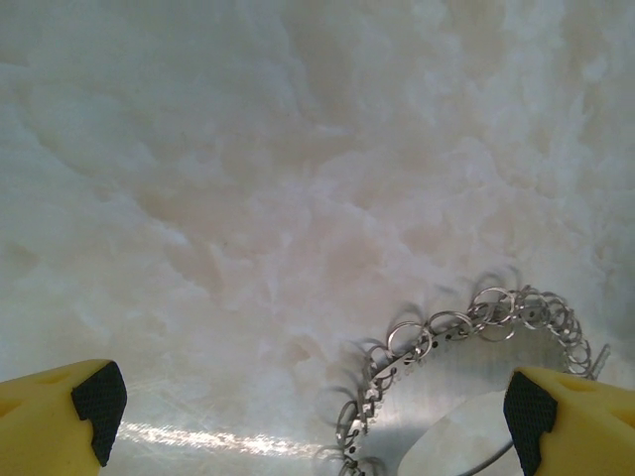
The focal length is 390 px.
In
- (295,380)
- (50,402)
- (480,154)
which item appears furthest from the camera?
(480,154)

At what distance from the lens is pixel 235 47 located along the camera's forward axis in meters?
0.16

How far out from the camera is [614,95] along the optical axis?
0.26 m

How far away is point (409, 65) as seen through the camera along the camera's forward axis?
0.649 ft

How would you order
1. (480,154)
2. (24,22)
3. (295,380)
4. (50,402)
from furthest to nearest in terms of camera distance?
(480,154) → (295,380) → (24,22) → (50,402)

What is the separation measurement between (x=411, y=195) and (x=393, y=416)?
0.12 meters

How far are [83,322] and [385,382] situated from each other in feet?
0.49

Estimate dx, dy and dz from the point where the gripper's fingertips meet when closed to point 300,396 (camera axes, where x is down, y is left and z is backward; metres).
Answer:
(0.042, 0.006, -0.098)

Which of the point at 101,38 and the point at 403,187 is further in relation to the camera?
the point at 403,187

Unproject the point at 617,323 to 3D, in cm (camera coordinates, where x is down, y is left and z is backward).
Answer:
(6.2, -22.9, -28.8)

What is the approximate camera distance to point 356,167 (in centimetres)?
19.2

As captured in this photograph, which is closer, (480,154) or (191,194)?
(191,194)

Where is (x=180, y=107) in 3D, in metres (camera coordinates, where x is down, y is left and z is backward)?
(-0.054, 0.053, -0.158)

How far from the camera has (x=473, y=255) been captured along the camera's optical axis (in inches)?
8.91

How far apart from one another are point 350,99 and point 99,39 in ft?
0.35

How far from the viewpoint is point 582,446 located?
6.9 centimetres

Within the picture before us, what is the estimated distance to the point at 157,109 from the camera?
15.5 centimetres

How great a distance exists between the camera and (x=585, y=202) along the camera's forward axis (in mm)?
261

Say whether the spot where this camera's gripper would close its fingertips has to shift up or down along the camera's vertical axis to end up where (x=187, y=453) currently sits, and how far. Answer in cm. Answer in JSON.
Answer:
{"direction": "down", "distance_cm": 6.1}

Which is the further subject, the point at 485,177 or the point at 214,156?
the point at 485,177

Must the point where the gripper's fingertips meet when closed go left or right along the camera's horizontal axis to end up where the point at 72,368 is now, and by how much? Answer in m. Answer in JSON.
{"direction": "left", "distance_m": 0.053}

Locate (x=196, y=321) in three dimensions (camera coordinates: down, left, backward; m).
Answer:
(0.035, 0.049, -0.169)

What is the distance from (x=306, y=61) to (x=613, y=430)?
0.17 metres

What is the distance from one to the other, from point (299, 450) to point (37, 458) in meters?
0.15

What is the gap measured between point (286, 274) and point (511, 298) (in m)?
0.15

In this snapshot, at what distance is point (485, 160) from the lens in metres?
0.22

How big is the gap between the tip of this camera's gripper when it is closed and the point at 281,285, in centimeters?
9.1
